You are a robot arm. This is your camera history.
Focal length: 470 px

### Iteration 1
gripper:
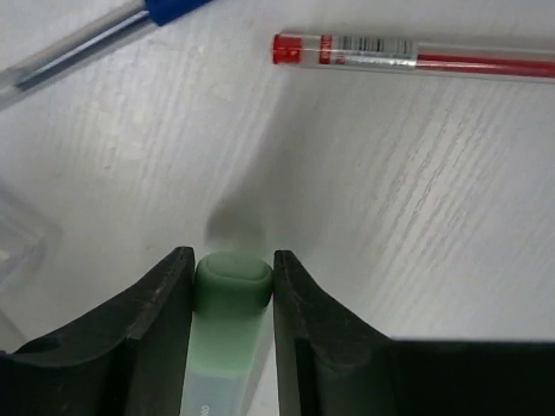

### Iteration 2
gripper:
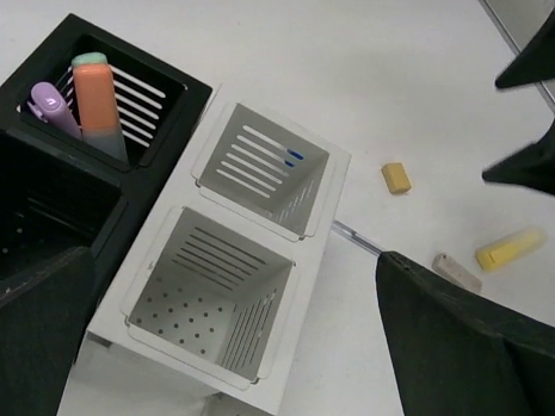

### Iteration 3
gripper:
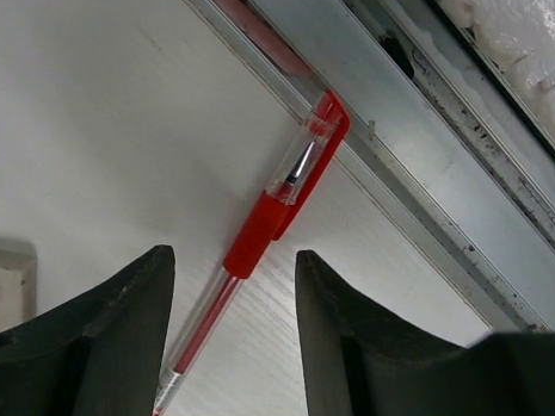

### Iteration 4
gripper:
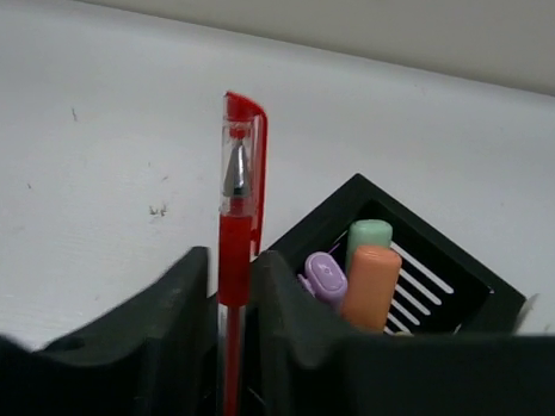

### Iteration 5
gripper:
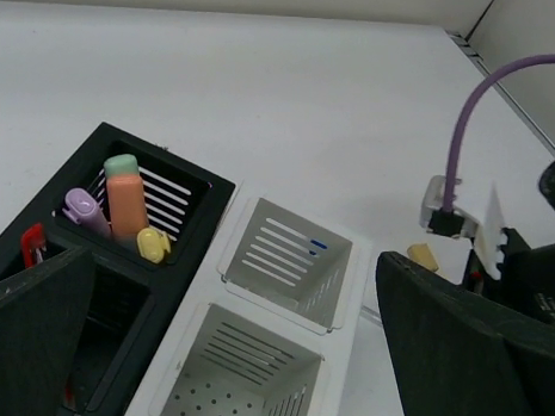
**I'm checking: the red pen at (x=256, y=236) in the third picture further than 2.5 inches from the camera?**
yes

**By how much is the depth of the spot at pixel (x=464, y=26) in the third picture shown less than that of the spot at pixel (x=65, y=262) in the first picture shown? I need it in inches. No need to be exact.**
1 inch

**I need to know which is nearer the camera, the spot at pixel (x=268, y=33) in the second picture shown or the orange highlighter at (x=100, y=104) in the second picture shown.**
the orange highlighter at (x=100, y=104) in the second picture shown

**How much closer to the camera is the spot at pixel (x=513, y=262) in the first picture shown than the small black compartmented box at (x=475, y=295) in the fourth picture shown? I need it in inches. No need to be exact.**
3 inches

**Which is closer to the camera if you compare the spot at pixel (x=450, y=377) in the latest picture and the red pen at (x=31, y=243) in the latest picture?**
the spot at pixel (x=450, y=377) in the latest picture

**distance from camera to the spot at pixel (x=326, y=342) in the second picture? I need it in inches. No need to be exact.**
about 16 inches

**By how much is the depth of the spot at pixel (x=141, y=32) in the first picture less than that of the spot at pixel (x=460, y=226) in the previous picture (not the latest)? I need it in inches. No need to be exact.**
12 inches

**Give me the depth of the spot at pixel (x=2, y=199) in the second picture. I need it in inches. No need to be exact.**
about 11 inches

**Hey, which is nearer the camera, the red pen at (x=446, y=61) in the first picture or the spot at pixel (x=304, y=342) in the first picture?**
the spot at pixel (x=304, y=342) in the first picture

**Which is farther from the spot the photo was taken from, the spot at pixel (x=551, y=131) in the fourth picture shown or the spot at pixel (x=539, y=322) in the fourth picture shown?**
the spot at pixel (x=551, y=131) in the fourth picture shown

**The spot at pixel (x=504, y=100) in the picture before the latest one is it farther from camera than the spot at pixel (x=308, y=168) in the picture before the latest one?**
yes

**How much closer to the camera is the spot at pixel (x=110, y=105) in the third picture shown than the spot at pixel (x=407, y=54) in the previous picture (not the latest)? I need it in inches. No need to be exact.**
18 inches

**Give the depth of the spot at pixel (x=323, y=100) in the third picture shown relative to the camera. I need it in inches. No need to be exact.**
about 5 inches

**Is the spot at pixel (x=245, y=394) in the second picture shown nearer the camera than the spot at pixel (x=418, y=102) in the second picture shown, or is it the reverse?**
the spot at pixel (x=245, y=394) in the second picture shown

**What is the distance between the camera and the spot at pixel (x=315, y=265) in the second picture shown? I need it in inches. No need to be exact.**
about 11 inches

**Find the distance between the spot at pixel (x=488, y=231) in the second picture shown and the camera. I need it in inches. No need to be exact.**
about 22 inches

